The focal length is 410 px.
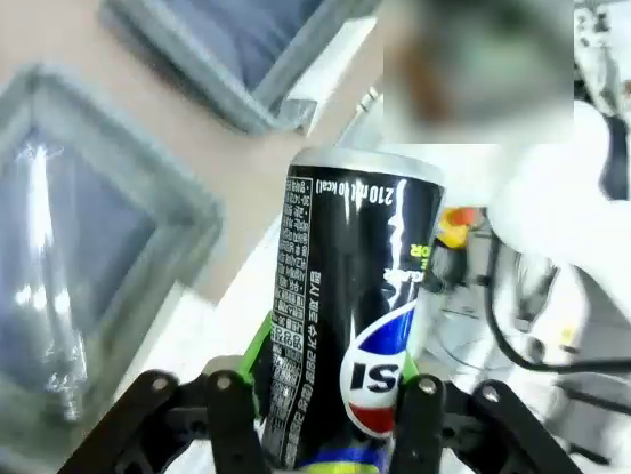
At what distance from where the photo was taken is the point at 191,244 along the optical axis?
15.02 inches

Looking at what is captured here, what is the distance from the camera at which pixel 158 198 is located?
375 mm

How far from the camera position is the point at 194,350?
0.373 metres

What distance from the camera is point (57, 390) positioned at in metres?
0.337

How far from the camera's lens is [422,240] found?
0.110m

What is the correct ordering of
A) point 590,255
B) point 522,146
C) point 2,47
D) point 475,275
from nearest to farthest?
point 2,47
point 590,255
point 522,146
point 475,275

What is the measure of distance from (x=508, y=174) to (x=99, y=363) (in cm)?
51.3

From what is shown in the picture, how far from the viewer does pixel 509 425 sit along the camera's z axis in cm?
9.3

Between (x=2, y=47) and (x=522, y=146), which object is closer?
(x=2, y=47)

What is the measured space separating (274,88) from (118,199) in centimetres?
20.7

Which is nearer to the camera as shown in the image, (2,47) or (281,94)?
(2,47)

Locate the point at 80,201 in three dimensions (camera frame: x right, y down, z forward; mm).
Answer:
(-222, -33, 347)

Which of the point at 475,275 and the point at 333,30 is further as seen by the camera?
the point at 475,275

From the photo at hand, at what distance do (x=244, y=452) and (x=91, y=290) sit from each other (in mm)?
342

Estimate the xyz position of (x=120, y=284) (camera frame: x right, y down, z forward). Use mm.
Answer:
(-192, 48, 375)

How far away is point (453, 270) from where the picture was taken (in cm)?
87.4

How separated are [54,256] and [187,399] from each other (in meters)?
0.313

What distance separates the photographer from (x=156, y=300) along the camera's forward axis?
38.0cm

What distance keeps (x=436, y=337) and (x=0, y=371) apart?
0.815 m

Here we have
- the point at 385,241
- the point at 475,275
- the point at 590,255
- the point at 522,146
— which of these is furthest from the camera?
the point at 475,275

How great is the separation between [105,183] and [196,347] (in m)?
0.180

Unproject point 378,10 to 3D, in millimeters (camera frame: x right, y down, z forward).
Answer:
(75, -262, 428)

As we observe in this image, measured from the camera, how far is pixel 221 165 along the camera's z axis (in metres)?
0.433
